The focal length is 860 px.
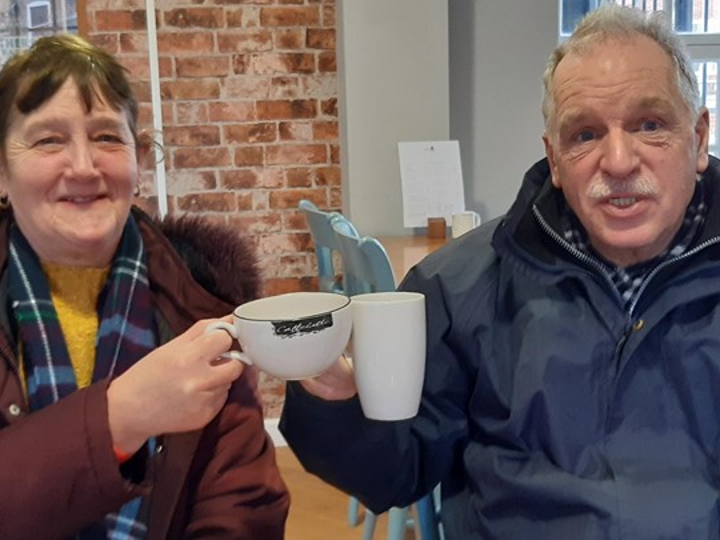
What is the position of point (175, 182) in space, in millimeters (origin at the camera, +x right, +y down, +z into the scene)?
(-665, -317, 3084)

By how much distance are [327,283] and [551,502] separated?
162cm

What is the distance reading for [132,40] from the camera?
2.97 metres

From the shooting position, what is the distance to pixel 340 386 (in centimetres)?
102

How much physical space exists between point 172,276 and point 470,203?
241cm

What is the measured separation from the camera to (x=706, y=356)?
3.56ft

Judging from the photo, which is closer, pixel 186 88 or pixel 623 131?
pixel 623 131

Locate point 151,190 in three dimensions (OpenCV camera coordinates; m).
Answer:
(-0.74, -0.28, 3.03)

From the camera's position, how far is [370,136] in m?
3.02

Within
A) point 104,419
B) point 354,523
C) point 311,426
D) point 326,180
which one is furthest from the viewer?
point 326,180

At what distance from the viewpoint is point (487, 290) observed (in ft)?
3.84

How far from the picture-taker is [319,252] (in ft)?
8.65

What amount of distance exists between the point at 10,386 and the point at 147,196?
211 cm

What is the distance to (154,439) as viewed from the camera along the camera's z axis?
1041 millimetres

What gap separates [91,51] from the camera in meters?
1.09

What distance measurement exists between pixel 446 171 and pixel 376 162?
25cm

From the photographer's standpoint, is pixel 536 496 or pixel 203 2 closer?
pixel 536 496

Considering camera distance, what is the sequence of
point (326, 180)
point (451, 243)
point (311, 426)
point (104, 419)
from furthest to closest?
point (326, 180), point (451, 243), point (311, 426), point (104, 419)

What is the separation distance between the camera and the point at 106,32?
2961 mm

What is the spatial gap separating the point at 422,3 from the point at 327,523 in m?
1.77

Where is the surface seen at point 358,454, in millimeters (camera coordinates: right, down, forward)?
(-3, 228, 1065)

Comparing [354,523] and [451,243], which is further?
[354,523]

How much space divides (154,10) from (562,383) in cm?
233
